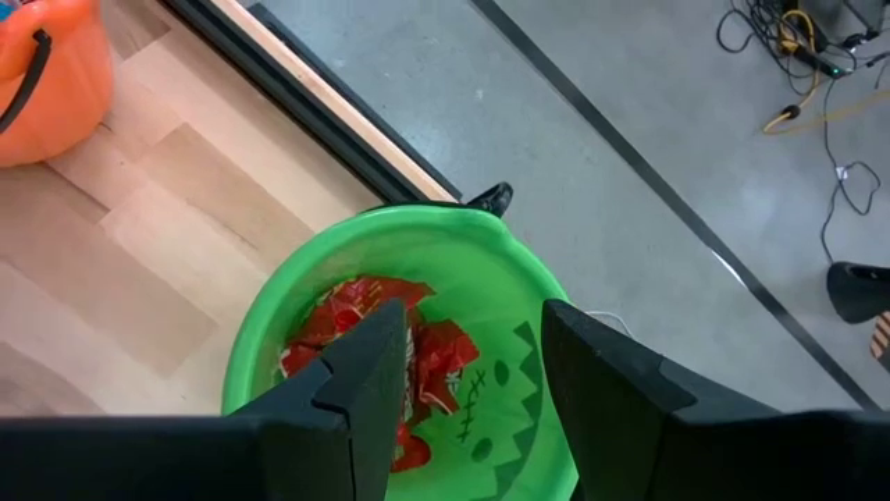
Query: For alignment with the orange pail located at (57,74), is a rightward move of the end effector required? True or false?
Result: False
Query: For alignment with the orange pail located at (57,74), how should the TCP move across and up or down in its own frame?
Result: Shift 187mm left and 57mm up.
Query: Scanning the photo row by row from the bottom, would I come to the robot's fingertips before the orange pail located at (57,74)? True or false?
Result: True.
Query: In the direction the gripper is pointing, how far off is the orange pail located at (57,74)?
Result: 124mm more.
